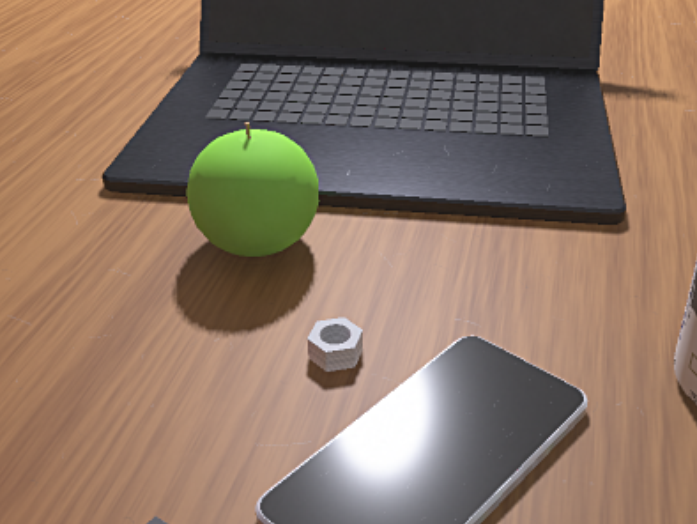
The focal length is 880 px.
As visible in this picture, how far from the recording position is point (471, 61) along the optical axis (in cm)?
76.8

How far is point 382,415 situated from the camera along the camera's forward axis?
42.2 cm

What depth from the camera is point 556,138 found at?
0.646 m

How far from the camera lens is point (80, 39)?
86.8 cm

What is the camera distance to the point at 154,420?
1.423 ft

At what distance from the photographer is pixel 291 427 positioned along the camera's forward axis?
428 mm

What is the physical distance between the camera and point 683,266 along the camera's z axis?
0.531m

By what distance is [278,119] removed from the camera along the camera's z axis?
2.230ft

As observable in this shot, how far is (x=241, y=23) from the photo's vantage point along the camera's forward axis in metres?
0.794
